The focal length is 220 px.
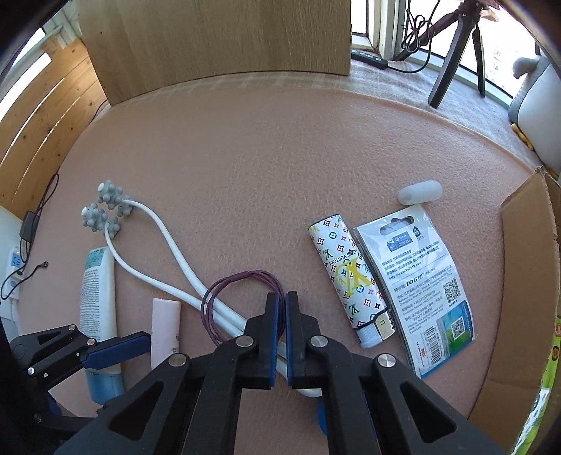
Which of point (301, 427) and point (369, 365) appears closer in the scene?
point (369, 365)

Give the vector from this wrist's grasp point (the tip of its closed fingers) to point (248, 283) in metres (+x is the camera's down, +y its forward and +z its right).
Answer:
(-0.011, 0.006, -0.022)

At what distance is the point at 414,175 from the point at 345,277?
0.342 feet

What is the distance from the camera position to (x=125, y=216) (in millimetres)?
176

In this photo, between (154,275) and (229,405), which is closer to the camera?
(229,405)

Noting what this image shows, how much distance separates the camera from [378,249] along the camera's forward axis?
0.122 meters

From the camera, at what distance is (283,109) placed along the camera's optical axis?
190mm

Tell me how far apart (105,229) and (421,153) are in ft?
0.968

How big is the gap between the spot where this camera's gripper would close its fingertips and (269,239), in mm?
42

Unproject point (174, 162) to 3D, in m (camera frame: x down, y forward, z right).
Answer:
(-0.081, 0.188, -0.108)

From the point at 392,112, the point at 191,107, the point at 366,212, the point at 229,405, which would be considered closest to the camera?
the point at 229,405

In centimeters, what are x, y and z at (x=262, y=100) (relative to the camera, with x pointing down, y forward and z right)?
(-15.8, 20.2, -2.2)

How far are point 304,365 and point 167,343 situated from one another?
9.4 centimetres

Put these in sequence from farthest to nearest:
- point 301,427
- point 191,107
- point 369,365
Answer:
point 191,107, point 301,427, point 369,365

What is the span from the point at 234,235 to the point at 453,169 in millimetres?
196

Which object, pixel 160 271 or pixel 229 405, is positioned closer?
pixel 229 405

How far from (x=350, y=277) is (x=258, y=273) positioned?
0.182 feet

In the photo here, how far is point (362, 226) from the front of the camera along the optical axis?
130 mm

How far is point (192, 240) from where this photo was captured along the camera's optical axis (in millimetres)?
152

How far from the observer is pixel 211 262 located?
144 millimetres

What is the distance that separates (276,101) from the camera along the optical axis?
198mm

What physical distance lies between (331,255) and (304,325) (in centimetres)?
4.6

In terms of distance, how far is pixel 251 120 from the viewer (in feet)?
0.623

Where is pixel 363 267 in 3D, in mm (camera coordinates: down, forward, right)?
(14, 118, 47)

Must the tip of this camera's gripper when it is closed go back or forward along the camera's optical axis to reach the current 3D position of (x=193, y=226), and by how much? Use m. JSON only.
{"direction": "forward", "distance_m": 0.028}

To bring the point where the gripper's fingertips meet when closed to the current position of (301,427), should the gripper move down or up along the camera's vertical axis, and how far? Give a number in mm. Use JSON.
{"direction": "down", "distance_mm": 78}

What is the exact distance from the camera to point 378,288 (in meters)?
0.117
